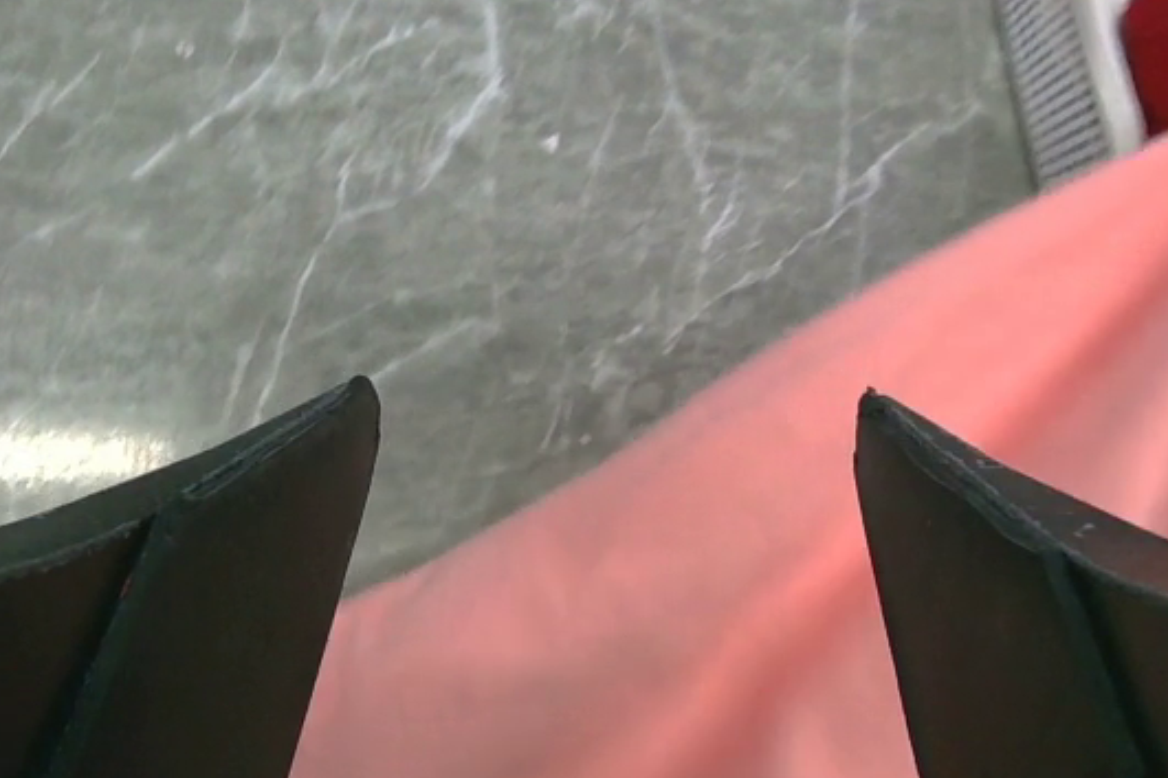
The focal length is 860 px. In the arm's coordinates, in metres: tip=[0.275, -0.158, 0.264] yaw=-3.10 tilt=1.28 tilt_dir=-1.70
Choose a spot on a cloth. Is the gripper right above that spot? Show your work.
Cloth: at (531, 691)
Spot straight below the gripper: (335, 532)
Error right in the image ≈ 0.080 m
Error up in the image ≈ -0.060 m
Image right, in the arm's axes = (cos(yaw), sin(yaw)) = (cos(-3.10), sin(-3.10)) = (-0.999, -0.042)
Image up, in the arm's axes = (-sin(yaw), cos(yaw)) = (0.042, -0.999)
Move = error right × image right + error up × image up = 0.080 × (-0.999, -0.042) + (-0.060) × (0.042, -0.999) = (-0.082, 0.057) m
New position = tip + move = (0.275, -0.158) + (-0.082, 0.057) = (0.193, -0.101) m
Length of the move = √((-0.082)² + 0.057²) = 0.100 m
Lined up (within 0.02 m)? 0.100 ≥ 0.02, so no
